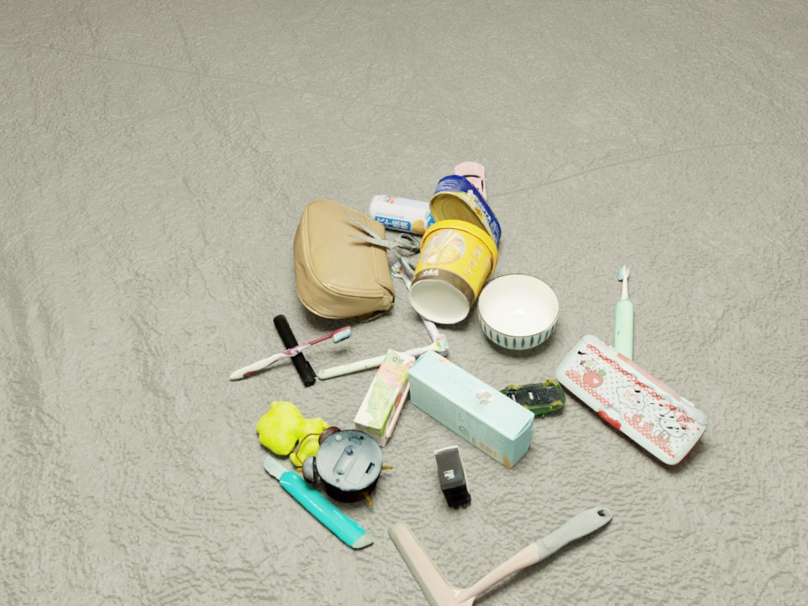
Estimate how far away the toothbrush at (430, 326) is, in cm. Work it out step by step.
Opposite edges: (400, 262), (415, 356)
Real size parallel to the image plane: about 14.4 cm
Size in pixels = sqrt((415 - 400)^2 + (356 - 262)^2) = 95 px
Focal length: about 770 px
Distance from the camera = focal length * real size / size in pixels = 770 * 14.4 / 95 = 116.7 cm
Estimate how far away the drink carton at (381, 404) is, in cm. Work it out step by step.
Opposite edges: (404, 352), (368, 434)
Real size parallel to the image plane: about 12.1 cm
Size in pixels = sqrt((404 - 368)^2 + (434 - 352)^2) = 90 px
Distance from the camera = focal length * real size / size in pixels = 770 * 12.1 / 90 = 103.5 cm
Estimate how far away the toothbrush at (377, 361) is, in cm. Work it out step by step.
Opposite edges: (318, 379), (447, 342)
Real size parallel to the image plane: about 19.0 cm
Size in pixels = sqrt((447 - 318)^2 + (379 - 342)^2) = 134 px
Distance from the camera = focal length * real size / size in pixels = 770 * 19.0 / 134 = 109.2 cm
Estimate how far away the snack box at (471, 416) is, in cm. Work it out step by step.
Opposite edges: (411, 368), (529, 446)
Real size parallel to the image plane: about 18.6 cm
Size in pixels = sqrt((529 - 411)^2 + (446 - 368)^2) = 141 px
Distance from the camera = focal length * real size / size in pixels = 770 * 18.6 / 141 = 101.6 cm
